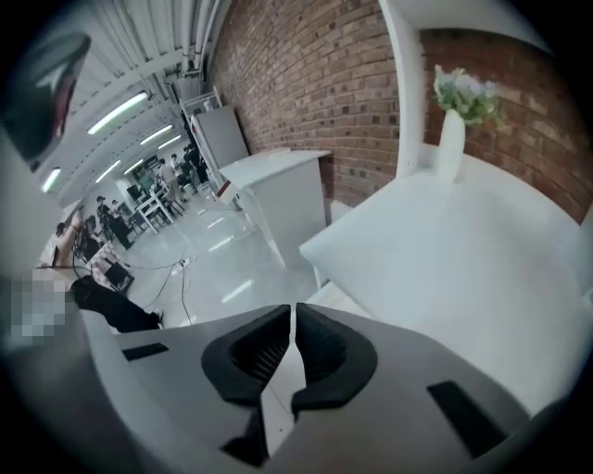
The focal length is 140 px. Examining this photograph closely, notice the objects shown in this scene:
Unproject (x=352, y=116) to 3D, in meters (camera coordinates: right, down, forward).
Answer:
(0.295, -0.598, 0.562)

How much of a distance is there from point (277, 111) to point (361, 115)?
30.78 inches

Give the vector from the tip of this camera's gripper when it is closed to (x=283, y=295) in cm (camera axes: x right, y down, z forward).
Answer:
(-7.0, 39.0, 82.5)

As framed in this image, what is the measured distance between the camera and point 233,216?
200.2 centimetres

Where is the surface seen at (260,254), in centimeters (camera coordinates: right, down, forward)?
(-31.9, 19.9, 127.9)

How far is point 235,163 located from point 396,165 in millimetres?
1512

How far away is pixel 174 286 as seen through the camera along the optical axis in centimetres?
114.8

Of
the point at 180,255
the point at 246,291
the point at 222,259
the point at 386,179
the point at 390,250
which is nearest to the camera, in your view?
the point at 390,250

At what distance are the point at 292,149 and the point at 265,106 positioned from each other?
52.1 cm

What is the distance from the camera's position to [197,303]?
97.4 centimetres

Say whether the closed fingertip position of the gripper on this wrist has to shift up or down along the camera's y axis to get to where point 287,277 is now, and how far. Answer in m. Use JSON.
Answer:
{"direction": "down", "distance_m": 0.287}

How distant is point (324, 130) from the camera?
755 millimetres

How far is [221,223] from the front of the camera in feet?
6.27

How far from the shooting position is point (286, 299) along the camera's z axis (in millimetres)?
905

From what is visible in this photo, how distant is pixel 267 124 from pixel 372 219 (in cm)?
146.9

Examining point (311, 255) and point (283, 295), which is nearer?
point (311, 255)

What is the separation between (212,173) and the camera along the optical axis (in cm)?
193.3

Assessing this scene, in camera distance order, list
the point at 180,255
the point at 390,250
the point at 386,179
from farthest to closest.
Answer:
the point at 180,255, the point at 386,179, the point at 390,250

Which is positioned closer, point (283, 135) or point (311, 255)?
point (311, 255)

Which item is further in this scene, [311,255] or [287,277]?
[287,277]

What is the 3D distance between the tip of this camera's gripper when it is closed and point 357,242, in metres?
0.16

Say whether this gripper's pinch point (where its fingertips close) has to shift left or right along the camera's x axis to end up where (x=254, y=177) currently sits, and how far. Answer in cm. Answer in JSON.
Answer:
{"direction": "left", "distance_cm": 20.7}

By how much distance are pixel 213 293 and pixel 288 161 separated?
117.5 cm

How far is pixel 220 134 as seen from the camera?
1496 millimetres

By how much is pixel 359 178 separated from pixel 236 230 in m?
1.47

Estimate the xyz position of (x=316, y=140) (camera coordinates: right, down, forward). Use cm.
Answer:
(14.8, -64.0, 85.6)

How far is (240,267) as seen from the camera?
1.21 meters
